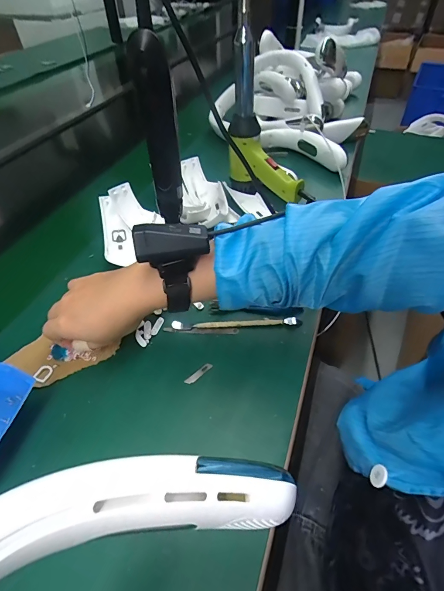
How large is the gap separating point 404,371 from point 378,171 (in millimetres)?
836

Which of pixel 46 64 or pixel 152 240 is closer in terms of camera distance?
pixel 152 240

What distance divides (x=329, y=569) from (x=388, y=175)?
1.063 meters

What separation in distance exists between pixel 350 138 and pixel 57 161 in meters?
1.998

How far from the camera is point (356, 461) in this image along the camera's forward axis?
1.203 feet

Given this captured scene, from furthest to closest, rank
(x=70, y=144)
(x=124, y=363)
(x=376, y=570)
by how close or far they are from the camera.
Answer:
(x=70, y=144), (x=124, y=363), (x=376, y=570)

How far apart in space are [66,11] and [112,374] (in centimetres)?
211.9

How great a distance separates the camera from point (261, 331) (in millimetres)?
439

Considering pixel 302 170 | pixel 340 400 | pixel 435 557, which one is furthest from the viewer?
pixel 302 170

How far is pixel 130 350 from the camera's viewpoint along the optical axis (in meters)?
0.421

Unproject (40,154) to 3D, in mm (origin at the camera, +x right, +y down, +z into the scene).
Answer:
(-1121, -874, 2040)

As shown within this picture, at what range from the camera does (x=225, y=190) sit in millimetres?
607

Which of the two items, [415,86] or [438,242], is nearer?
[438,242]

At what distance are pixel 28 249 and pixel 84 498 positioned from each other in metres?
0.528

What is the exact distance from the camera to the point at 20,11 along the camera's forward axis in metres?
1.765

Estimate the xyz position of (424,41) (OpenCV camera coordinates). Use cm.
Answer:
(68.1, -85.6, 110.4)

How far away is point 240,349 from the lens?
1.401 feet

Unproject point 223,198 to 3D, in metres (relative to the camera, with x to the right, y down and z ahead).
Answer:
(0.003, -0.171, 0.588)

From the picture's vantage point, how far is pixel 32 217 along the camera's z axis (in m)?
2.192

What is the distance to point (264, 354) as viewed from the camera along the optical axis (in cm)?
42.2

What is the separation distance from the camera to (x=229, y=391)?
1.262 ft

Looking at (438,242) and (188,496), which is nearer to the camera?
(188,496)

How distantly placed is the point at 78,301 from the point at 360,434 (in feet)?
1.112
